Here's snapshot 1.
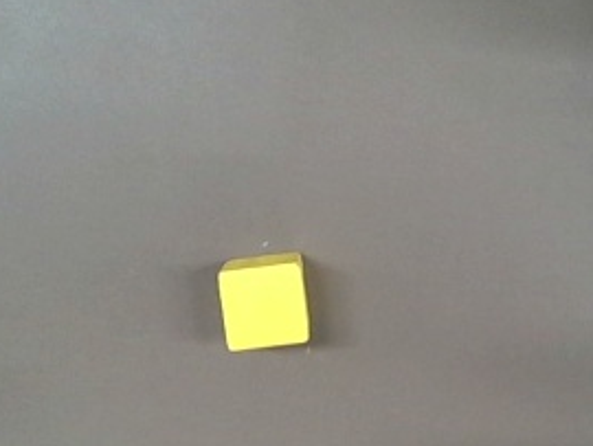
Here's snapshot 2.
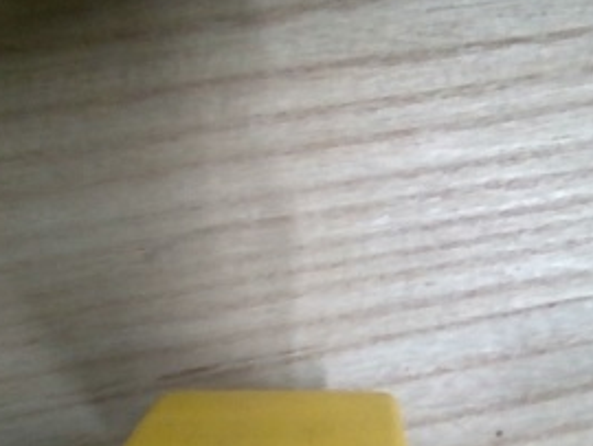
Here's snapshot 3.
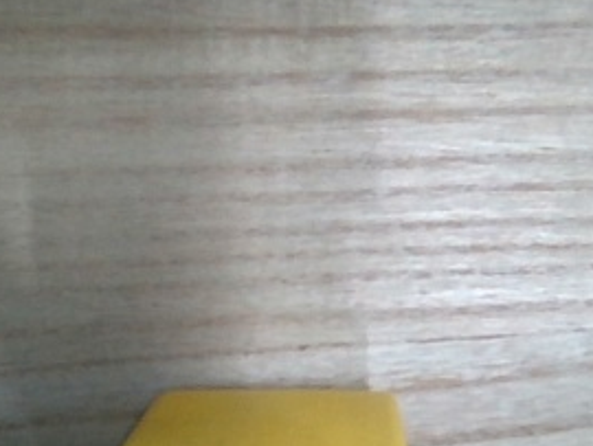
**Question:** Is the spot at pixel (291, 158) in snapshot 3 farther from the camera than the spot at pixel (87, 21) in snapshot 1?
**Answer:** no

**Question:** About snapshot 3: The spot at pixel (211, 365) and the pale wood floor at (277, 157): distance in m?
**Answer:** around 0.045 metres

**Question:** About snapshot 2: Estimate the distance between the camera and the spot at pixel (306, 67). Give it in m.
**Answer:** around 0.190 metres

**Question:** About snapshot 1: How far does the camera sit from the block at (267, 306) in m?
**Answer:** around 0.509 metres

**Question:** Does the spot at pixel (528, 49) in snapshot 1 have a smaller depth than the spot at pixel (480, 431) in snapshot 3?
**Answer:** no

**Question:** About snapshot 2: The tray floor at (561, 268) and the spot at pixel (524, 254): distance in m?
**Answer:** around 0.010 metres

